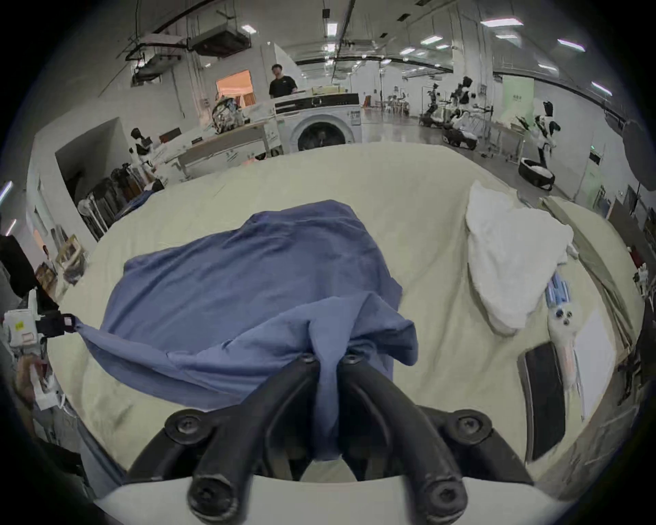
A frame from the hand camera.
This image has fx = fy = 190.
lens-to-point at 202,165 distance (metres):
1.271
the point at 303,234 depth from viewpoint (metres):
0.320
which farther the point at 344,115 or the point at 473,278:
point at 344,115
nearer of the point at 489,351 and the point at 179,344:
point at 489,351
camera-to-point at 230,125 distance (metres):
1.013
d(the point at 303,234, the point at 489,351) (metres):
0.324
